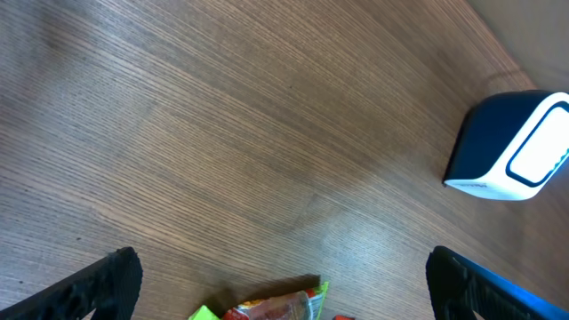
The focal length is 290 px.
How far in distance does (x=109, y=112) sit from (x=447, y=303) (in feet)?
0.777

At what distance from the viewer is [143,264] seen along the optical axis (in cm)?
23.6

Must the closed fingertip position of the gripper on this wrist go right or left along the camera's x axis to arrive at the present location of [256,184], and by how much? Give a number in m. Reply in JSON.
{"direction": "left", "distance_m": 0.025}

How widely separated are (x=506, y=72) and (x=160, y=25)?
41.4 centimetres

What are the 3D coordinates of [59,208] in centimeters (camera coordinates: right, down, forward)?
(-16.7, 3.5, 21.0)

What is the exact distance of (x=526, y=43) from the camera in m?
0.381

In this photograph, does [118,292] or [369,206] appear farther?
[369,206]

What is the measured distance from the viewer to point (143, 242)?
23.4 centimetres

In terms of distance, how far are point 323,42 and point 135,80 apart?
168mm

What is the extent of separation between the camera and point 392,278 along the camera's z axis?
0.338 meters

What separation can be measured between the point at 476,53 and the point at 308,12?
0.229 m

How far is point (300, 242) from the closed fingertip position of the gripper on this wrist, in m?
0.198

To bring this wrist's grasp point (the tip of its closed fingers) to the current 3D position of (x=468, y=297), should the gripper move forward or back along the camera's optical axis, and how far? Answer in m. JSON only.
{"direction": "back", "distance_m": 0.020}

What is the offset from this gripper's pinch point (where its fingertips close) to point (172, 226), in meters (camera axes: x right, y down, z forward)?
(-0.094, 0.021, 0.146)

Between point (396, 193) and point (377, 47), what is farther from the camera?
point (396, 193)

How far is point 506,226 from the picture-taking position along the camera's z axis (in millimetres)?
408

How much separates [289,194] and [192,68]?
140 millimetres

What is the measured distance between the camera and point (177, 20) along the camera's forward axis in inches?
8.91

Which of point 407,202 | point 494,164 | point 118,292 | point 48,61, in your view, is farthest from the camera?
point 407,202

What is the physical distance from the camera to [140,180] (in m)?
0.229

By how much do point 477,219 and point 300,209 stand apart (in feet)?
0.870

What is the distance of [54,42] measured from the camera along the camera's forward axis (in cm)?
19.9

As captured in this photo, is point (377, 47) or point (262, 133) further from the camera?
point (377, 47)

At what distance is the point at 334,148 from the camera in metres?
0.291

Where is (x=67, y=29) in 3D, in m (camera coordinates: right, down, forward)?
(-0.154, -0.092, 0.201)

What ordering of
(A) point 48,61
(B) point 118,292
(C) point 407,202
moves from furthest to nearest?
(C) point 407,202
(A) point 48,61
(B) point 118,292

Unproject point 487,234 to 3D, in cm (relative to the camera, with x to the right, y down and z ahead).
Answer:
(27.9, 10.1, 39.4)
